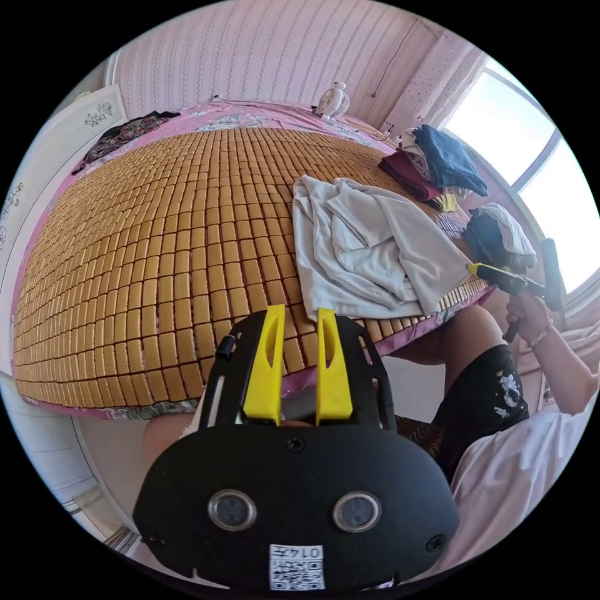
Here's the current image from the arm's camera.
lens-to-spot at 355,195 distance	38.7 cm.
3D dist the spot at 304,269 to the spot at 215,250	18.4 cm.
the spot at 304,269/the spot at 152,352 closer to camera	The spot at 152,352.
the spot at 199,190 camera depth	37.2 cm.
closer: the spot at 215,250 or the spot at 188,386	The spot at 188,386.
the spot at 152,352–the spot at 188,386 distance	8.7 cm.
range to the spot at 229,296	29.7 cm.
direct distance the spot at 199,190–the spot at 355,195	42.0 cm.
